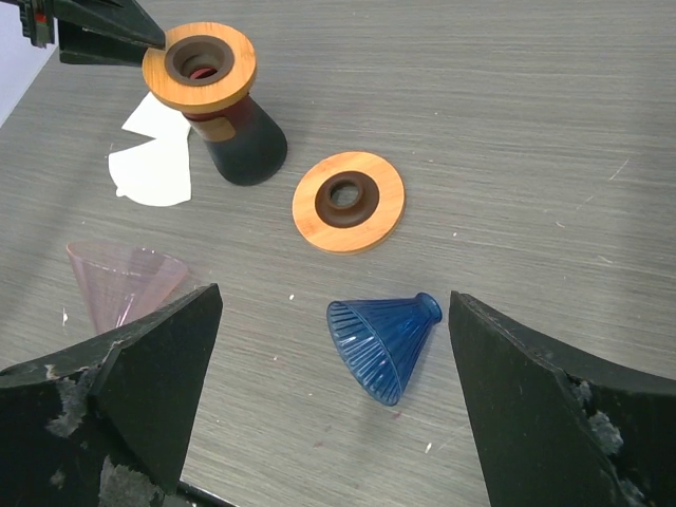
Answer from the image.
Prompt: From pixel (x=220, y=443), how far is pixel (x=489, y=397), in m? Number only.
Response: 0.336

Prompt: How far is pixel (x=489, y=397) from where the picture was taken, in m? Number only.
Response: 0.109

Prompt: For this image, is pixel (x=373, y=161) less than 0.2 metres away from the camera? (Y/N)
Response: N

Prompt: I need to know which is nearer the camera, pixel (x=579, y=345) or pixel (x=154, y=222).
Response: pixel (x=579, y=345)

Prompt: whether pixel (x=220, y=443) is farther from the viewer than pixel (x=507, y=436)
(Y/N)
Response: Y

